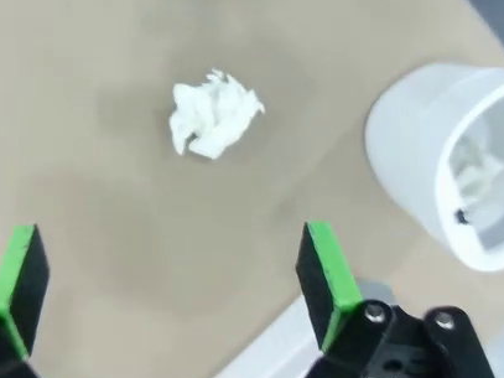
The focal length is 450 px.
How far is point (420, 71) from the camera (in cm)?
36.1
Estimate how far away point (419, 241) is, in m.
0.412
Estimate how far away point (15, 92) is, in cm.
37.2
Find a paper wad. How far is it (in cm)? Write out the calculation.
Pixel: (213, 114)
Opposite edges: (173, 145), (236, 82)
Size in the image = √((236 - 173)² + (145 - 82)²) = 89 px
Actual size ≈ 7.4 cm
Depth = focal length × actual size / size in the image = 450 × 7.4 / 89 = 37.4 cm
